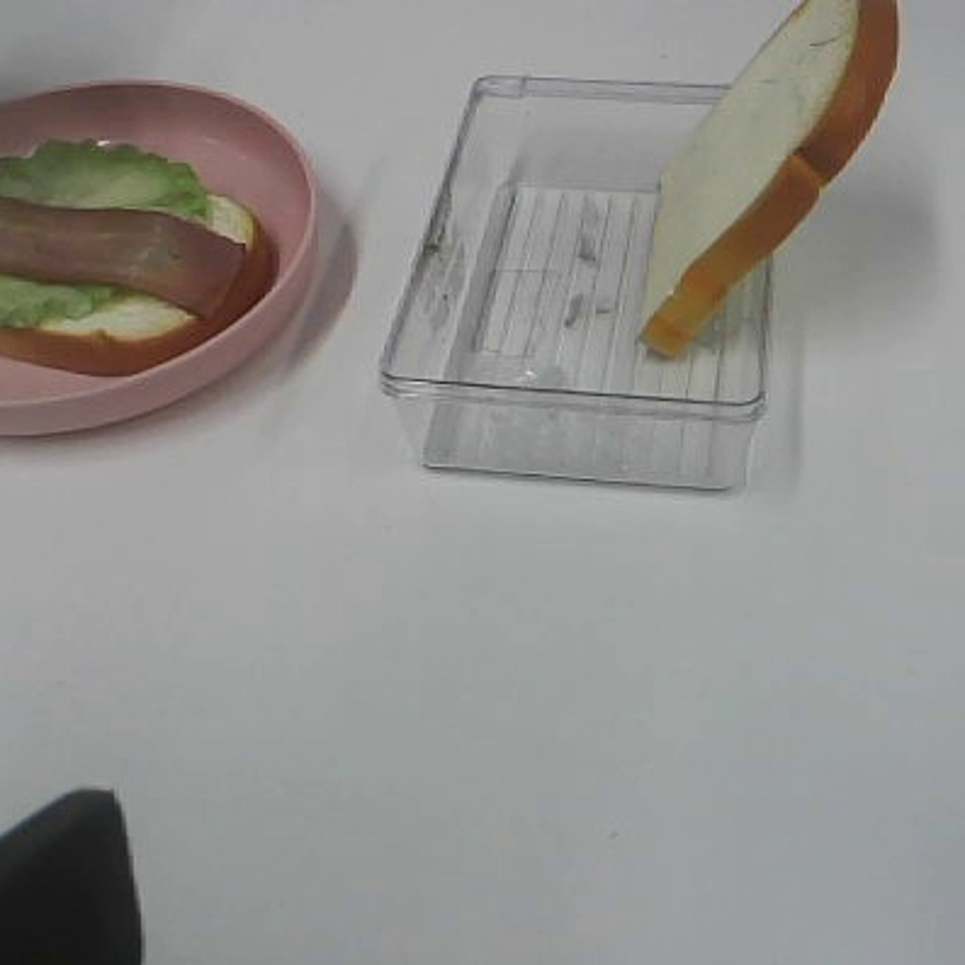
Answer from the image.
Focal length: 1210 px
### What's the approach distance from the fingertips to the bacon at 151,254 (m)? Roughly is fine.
Approximately 0.38m.

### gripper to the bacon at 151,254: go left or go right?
Going by the photo, left.

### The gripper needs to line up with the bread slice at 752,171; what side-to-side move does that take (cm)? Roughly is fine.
Just about 7cm right.

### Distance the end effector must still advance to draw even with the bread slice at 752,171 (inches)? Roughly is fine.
Still 14in.

